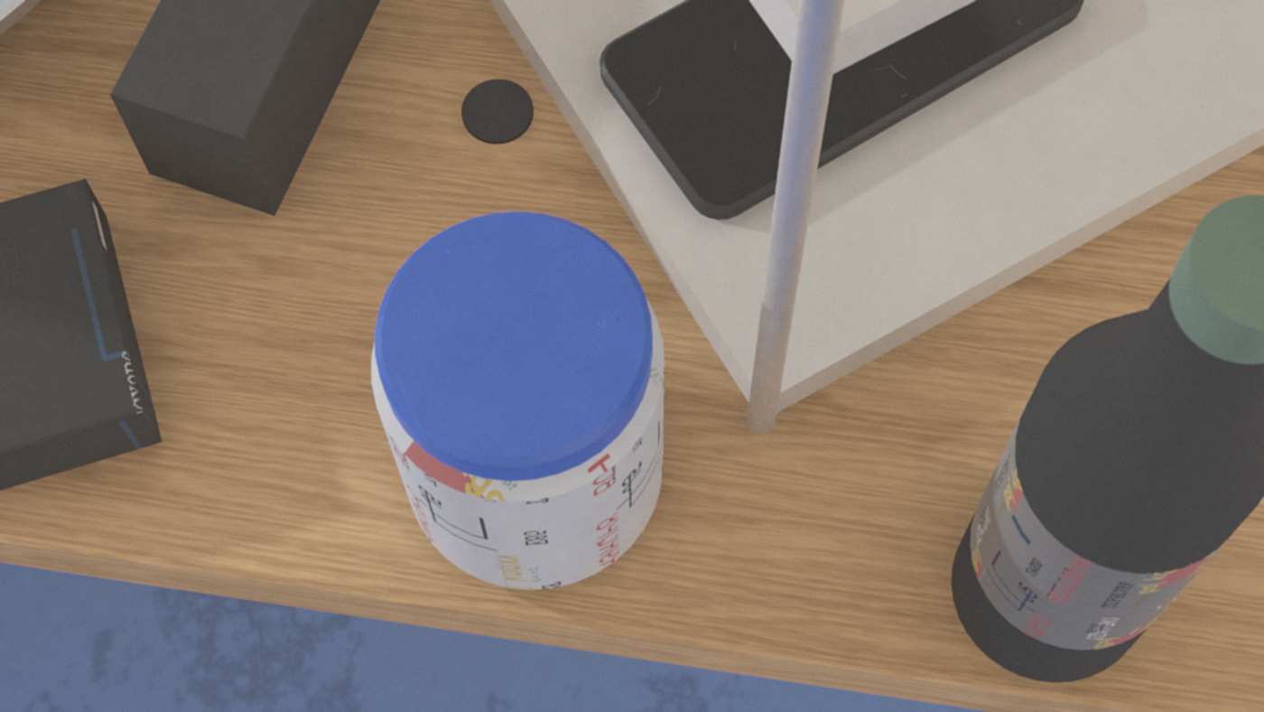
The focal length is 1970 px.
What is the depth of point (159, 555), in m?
0.612
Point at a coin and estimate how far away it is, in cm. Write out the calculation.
Position in the image: (497, 111)
Edge pixels: (461, 111), (533, 111)
Size in pixels = 533 − 461 = 72 px
Actual size ≈ 2.4 cm
Depth = focal length × actual size / size in pixels = 1970 × 2.4 / 72 = 65.7 cm
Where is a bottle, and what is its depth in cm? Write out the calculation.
Position in the image: (1125, 466)
Edge pixels: (1051, 359), (1238, 527)
Size in pixels = √((1238 − 1051)² + (527 − 359)²) = 251 px
Actual size ≈ 5.9 cm
Depth = focal length × actual size / size in pixels = 1970 × 5.9 / 251 = 46.3 cm
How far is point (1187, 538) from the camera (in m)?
0.465
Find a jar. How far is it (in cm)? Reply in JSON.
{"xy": [523, 398], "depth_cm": 51.3}
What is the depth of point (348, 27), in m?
0.666
